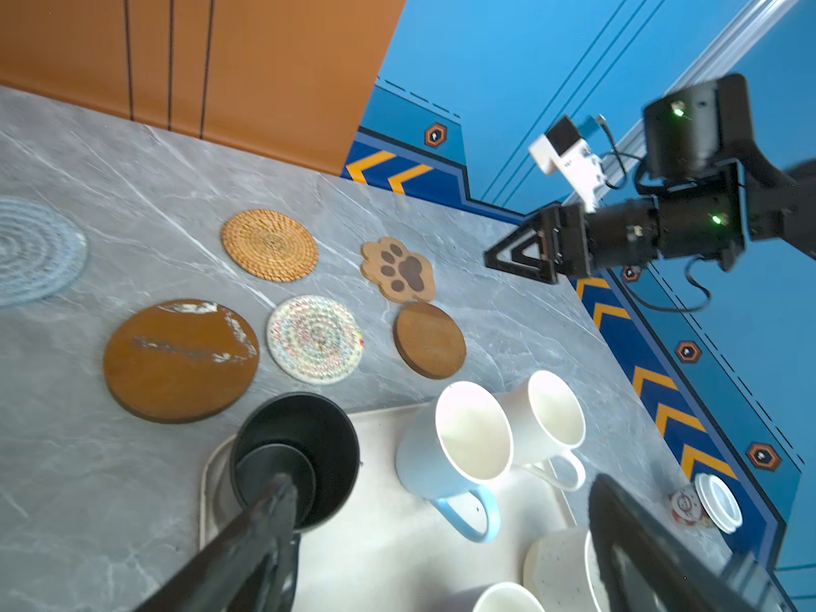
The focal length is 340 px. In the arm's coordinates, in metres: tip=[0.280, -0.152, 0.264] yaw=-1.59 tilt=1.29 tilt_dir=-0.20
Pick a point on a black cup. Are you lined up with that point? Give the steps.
Black cup: at (306, 440)
Going straight down, the gripper lands at: (254, 599)
Error right in the image ≈ 0.000 m
Error up in the image ≈ 0.096 m
Image right, in the arm's axes = (cos(yaw), sin(yaw)) = (cos(-1.59), sin(-1.59)) = (-0.019, -1.000)
Image up, in the arm's axes = (-sin(yaw), cos(yaw)) = (1.000, -0.019)
Move = error right · image right + error up · image up = 0.000 · (-0.019, -1.000) + 0.096 · (1.000, -0.019) = (0.096, -0.002) m
New position = tip + move = (0.280, -0.152) + (0.096, -0.002) = (0.376, -0.154) m
Length of the move = √(0.096² + (-0.002)²) = 0.096 m
Lined up (within 0.02 m)? 0.096 ≥ 0.02, so no
